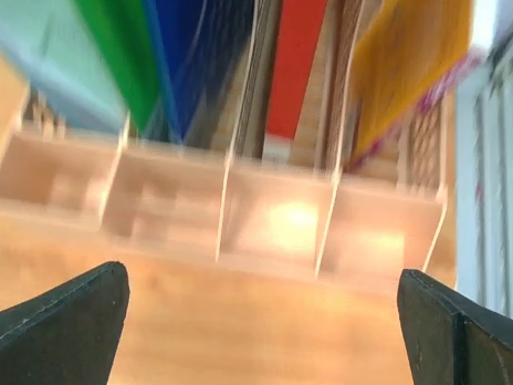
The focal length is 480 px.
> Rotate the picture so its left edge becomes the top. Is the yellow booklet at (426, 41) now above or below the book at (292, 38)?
below
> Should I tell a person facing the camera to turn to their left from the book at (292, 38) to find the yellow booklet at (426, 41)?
yes
